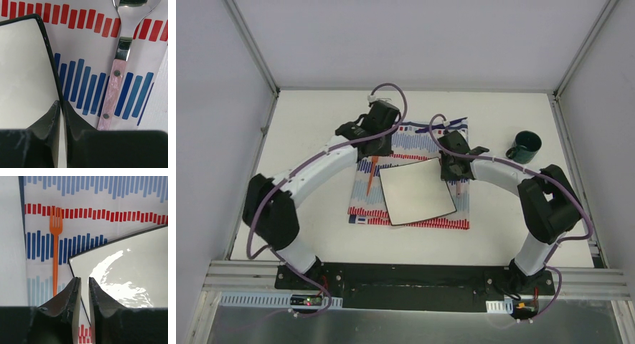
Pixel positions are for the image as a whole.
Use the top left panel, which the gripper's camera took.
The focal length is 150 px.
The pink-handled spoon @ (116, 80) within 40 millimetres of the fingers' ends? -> No.
